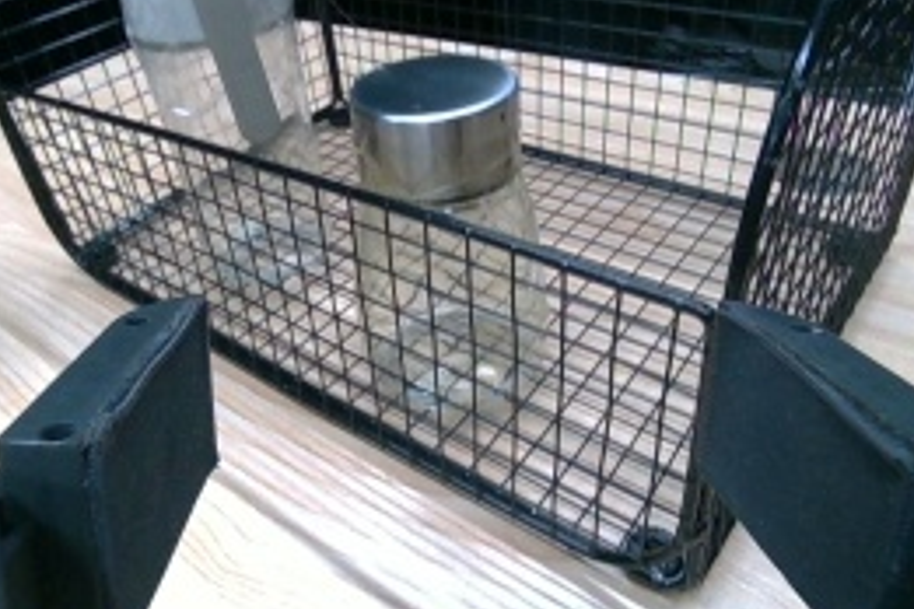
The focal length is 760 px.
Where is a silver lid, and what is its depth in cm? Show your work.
Position in the image: (435, 110)
Opposite edges: (355, 129), (516, 129)
Size in pixels = 516 - 355 = 161 px
Physical size ≈ 4.6 cm
Distance from the camera = focal length * physical size / size in pixels = 760 * 4.6 / 161 = 21.7 cm
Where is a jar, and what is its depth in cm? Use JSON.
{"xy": [435, 162], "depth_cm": 21.4}
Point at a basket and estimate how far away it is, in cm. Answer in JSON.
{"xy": [765, 208], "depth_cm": 14.0}
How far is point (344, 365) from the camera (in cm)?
27.8
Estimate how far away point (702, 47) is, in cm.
194.0
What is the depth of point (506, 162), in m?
0.224
